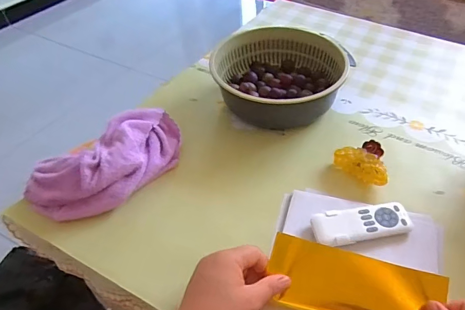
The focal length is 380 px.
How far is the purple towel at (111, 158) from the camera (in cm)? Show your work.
Edges: (35, 209), (176, 123)
Actual size ≈ 22.5 cm
Apparent size = √((176 - 35)² + (209 - 123)²) = 165 px
Depth = focal length × actual size / apparent size = 380 × 22.5 / 165 = 51.8 cm
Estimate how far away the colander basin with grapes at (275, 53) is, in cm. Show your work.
Edges: (209, 70), (349, 70)
Actual size ≈ 24.7 cm
Apparent size = 349 - 209 = 140 px
Depth = focal length × actual size / apparent size = 380 × 24.7 / 140 = 67.0 cm
